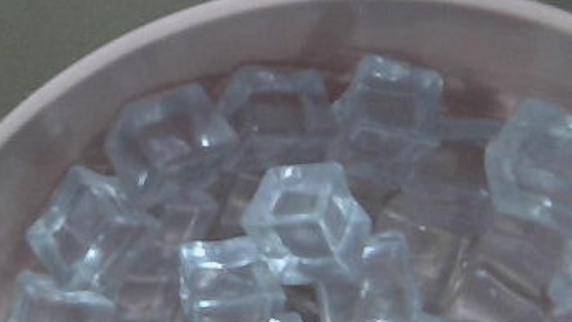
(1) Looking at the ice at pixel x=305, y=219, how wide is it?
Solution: approximately 2.4cm
